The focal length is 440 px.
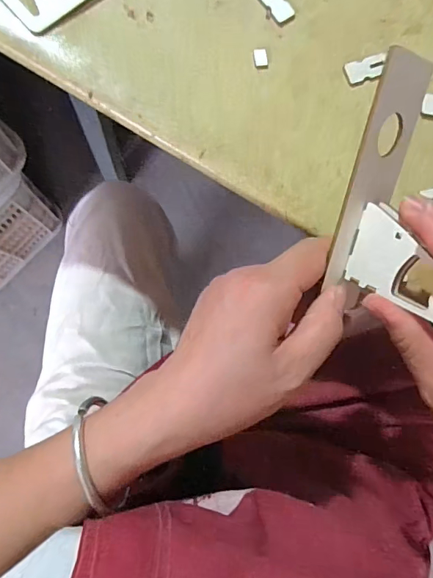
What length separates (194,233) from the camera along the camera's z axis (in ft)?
3.475

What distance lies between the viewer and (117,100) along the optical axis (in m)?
0.297

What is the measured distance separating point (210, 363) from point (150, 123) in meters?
0.176

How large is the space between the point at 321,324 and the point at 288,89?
178 millimetres

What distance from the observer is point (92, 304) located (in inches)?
19.15

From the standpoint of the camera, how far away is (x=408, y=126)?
0.810 feet

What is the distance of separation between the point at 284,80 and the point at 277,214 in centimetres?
9.9

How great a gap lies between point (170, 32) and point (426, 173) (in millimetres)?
212

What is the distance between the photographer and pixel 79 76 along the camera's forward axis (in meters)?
0.295

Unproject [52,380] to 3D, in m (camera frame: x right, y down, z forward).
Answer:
(-0.178, 0.099, 0.470)

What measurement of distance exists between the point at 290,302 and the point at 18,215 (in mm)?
733

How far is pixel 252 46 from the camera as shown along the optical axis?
1.037ft

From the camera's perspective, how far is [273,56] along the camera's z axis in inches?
12.52

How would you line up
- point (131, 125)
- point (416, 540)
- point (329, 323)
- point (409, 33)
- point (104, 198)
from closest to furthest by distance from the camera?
point (329, 323) → point (131, 125) → point (409, 33) → point (416, 540) → point (104, 198)

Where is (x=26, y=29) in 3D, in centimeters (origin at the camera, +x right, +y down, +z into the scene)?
(-13.0, -17.7, 29.1)

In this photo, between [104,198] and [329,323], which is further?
[104,198]

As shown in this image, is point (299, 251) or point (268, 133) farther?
point (268, 133)

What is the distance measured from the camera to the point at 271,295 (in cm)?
23.0

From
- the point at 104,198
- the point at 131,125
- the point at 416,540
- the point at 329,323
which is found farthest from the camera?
the point at 104,198

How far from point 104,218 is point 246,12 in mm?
290

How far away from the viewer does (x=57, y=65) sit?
0.966 feet

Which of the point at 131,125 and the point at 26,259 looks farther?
the point at 26,259

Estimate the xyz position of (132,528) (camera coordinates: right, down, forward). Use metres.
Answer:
(-0.044, 0.125, 0.231)
